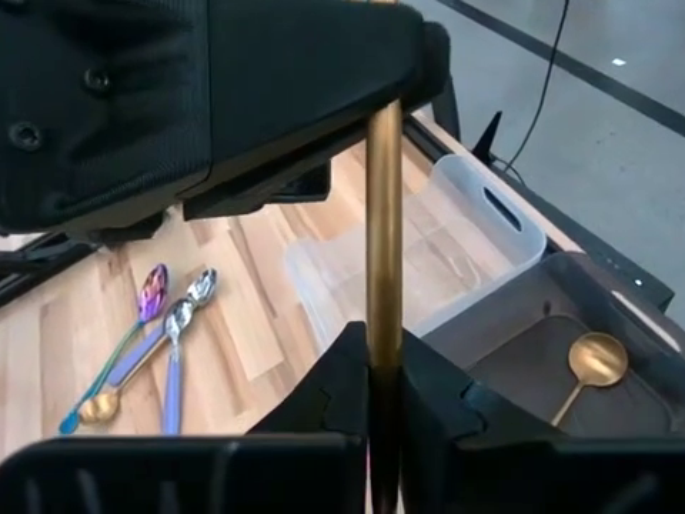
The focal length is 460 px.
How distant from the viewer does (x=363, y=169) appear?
23.05 inches

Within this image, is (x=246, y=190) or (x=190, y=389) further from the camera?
(x=190, y=389)

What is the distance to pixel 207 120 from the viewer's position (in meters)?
0.090

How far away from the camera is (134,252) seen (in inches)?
24.25

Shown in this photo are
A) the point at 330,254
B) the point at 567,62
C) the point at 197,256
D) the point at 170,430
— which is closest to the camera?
the point at 170,430

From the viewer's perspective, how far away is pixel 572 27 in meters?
1.970

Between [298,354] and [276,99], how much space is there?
15.57 inches

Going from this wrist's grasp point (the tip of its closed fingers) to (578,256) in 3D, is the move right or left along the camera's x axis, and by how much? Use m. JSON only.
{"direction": "right", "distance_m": 0.168}

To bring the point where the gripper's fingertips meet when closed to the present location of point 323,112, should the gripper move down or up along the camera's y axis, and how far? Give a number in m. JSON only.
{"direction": "up", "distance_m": 0.046}

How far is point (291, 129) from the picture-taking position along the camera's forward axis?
0.087 m

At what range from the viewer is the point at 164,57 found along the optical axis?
0.092 metres

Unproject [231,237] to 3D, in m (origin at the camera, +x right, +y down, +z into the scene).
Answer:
(-0.140, -0.024, 0.580)

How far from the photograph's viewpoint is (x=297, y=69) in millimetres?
86

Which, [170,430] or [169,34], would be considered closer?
[169,34]

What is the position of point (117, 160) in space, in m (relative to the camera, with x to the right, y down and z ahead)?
(-0.048, -0.020, 0.097)

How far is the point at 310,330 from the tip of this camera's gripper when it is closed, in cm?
36.9

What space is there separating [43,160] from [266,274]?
0.443m

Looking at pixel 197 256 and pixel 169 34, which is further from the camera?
pixel 197 256

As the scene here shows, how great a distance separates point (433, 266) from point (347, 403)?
1.374 feet

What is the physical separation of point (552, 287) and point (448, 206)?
0.156 metres

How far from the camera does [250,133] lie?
0.088 meters

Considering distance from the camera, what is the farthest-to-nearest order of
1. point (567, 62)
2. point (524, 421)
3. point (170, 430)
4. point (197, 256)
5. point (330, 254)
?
point (567, 62) → point (197, 256) → point (330, 254) → point (170, 430) → point (524, 421)

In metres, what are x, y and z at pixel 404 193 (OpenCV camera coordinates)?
(0.073, -0.074, 0.544)

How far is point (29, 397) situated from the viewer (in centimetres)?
52.6

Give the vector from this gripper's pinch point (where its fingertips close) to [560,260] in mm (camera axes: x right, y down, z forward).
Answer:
(157, -16, 244)

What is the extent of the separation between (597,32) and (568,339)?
2.016m

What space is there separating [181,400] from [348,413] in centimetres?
45.4
